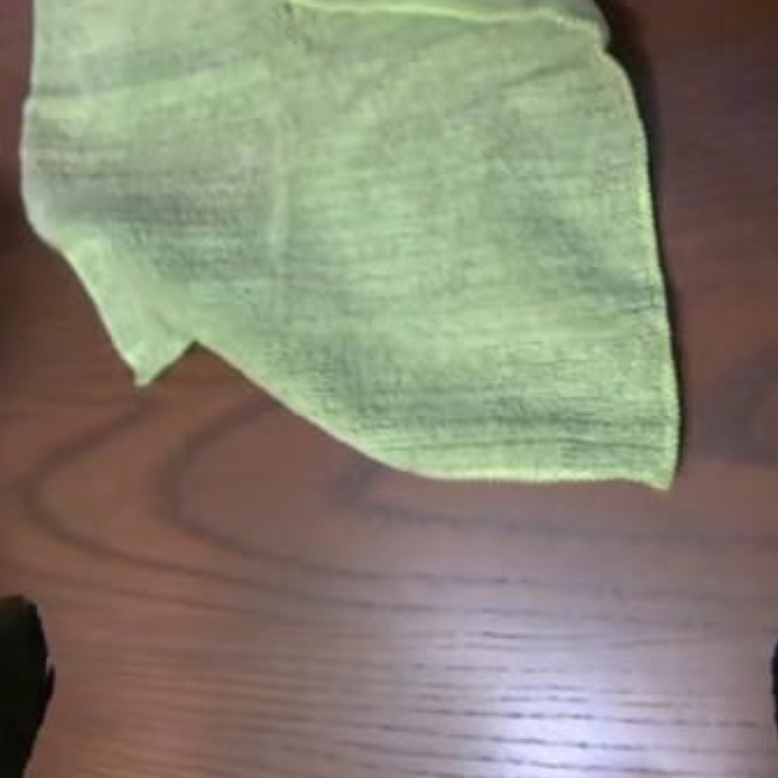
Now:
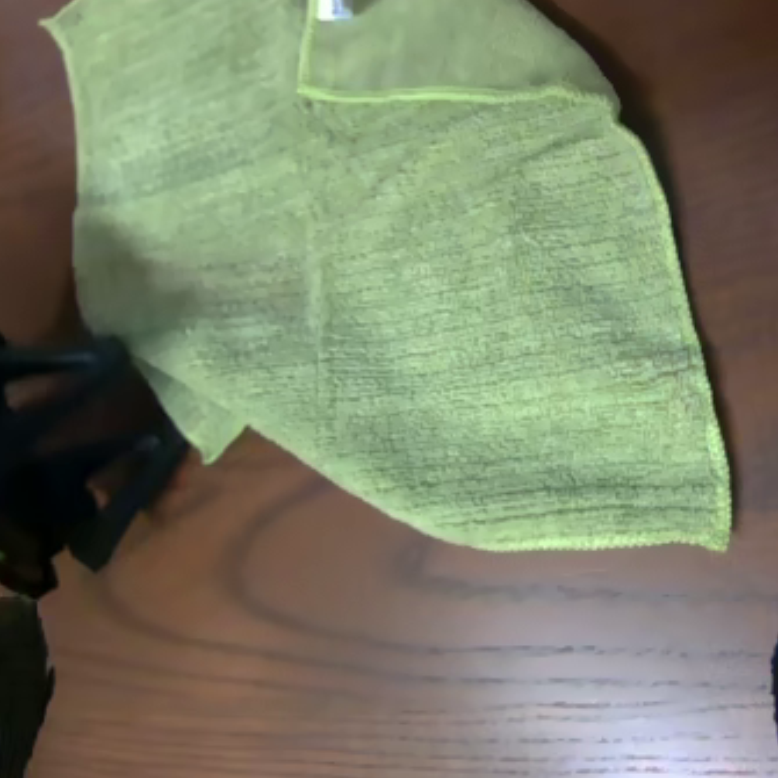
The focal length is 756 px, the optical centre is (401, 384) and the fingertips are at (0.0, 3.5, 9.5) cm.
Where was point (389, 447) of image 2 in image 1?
[341, 367]
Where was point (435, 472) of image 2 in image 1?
[386, 396]
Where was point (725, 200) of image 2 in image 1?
[703, 144]
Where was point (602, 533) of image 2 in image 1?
[549, 466]
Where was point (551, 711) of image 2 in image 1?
[480, 640]
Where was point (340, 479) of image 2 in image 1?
[288, 397]
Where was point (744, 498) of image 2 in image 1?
[690, 439]
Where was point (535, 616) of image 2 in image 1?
[473, 546]
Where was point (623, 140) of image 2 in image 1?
[609, 72]
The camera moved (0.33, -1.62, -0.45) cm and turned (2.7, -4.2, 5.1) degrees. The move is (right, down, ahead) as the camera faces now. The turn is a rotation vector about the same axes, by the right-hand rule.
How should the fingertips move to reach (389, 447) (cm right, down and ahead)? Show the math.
In image 1: (341, 367)
Lens distortion: small
Corrected for the turn = (341, 367) rotated by (-2.7, 4.2, -5.1) degrees = (397, 406)
Shift in y = 406 - 447 = -41 px
Pixels from centre = 406 - 384 = 22 px
Depth = (focal length × move down - pixels from centre × move ahead) / shift = (756 × (-1.62) - 22 × (-0.45)) / (-41) = (-1224.72 - (-9.9)) / (-41) = -1214.82 / (-41) = 29.6 cm
Right of the camera = (x - centre x) × depth / focal length = (389 - 401) × 29.6 / 756 = -0.5 cm
Down from the camera = (y - centre y) × depth / focal length = (447 - 384) × 29.6 / 756 = 2.5 cm
Offset = (right, down, depth) - fingertips = (-0.5, 2.5, 29.6) - (0.0, 3.5, 9.5) = (-0.5, -1.0, 20.1) cm
Between the fingers? no
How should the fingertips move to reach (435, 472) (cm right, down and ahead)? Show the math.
In image 1: (386, 396)
Lens distortion: small
Corrected for the turn = (386, 396) rotated by (-2.7, 4.2, -5.1) degrees = (444, 431)
Shift in y = 431 - 472 = -41 px
Pixels from centre = 431 - 384 = 47 px
Depth = (focal length × move down - pixels from centre × move ahead) / shift = (756 × (-1.62) - 47 × (-0.45)) / (-41) = (-1224.72 - (-21.15)) / (-41) = -1203.57 / (-41) = 29.4 cm
Right of the camera = (x - centre x) × depth / focal length = (435 - 401) × 29.4 / 756 = 1.3 cm
Down from the camera = (y - centre y) × depth / focal length = (472 - 384) × 29.4 / 756 = 3.4 cm
Offset = (right, down, depth) - fingertips = (1.3, 3.4, 29.4) - (0.0, 3.5, 9.5) = (1.3, -0.1, 19.9) cm
Between the fingers? no
